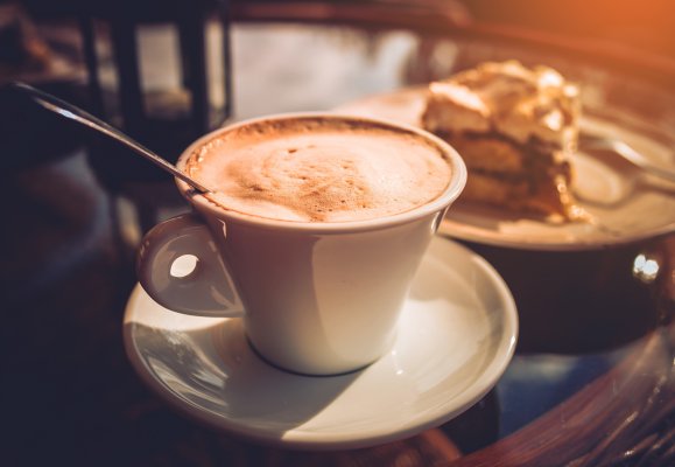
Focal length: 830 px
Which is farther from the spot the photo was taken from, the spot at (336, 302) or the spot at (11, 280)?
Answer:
spot at (11, 280)
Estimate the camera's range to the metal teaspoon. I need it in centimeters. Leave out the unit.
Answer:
24.5
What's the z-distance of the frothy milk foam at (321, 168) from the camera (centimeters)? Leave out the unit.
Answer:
28.8
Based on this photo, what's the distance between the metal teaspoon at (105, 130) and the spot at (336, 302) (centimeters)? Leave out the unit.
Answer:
9.5
